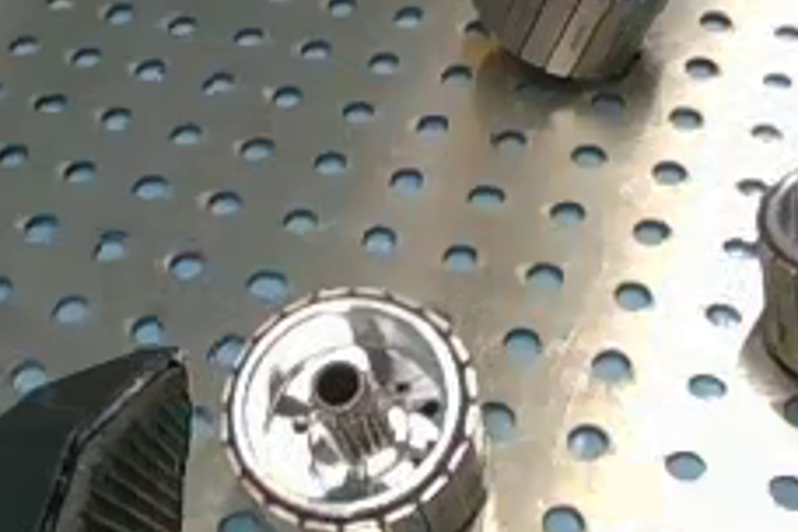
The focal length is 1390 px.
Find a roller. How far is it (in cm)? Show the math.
Location: (358, 432)
Edges: (225, 434), (481, 434)
Size in pixels = 481 - 225 = 256 px
Real size ~ 3.8 cm
Depth = focal length * real size / size in pixels = 1390 * 3.8 / 256 = 20.6 cm
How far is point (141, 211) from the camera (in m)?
0.262
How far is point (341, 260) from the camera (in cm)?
24.8
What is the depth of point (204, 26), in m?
0.293
